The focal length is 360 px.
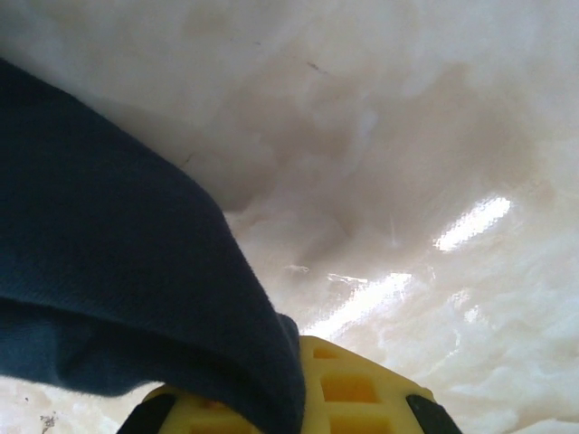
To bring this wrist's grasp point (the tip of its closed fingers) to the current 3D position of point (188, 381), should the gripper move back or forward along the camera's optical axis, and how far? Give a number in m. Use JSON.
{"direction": "back", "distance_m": 0.026}

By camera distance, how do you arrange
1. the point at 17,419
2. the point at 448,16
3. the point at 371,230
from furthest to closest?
the point at 17,419
the point at 371,230
the point at 448,16

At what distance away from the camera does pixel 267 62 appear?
10.4 centimetres

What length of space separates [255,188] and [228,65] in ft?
0.12

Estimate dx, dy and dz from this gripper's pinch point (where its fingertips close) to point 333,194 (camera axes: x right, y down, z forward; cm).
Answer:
(1.3, -4.4, 1.9)

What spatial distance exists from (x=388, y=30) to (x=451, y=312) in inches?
3.52

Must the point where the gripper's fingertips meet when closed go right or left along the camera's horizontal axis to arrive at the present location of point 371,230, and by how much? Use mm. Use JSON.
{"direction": "right", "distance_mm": 25}

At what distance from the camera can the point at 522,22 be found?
0.09 m

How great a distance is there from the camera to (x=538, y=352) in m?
0.12

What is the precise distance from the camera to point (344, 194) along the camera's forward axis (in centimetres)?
11.2

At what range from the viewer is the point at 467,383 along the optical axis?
0.410ft

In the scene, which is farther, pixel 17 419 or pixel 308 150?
pixel 17 419

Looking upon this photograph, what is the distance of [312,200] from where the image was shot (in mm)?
114

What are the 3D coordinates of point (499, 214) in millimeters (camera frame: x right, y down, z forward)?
(63, -2, 106)

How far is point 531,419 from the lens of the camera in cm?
12.5

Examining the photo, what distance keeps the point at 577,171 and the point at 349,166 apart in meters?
0.06

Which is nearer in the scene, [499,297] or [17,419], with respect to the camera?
[499,297]

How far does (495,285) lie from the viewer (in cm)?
11.3

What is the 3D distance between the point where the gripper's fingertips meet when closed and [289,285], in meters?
0.03

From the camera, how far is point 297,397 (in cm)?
6.2

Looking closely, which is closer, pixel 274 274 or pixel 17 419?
pixel 274 274

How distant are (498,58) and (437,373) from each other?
10.3 cm

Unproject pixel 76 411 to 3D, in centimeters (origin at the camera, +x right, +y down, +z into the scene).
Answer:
(-9.8, 8.8, 16.1)

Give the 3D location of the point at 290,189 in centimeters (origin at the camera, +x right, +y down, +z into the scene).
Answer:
(0.0, -1.0, 11.4)

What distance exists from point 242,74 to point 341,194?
4.7cm

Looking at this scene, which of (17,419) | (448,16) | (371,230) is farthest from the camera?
(17,419)
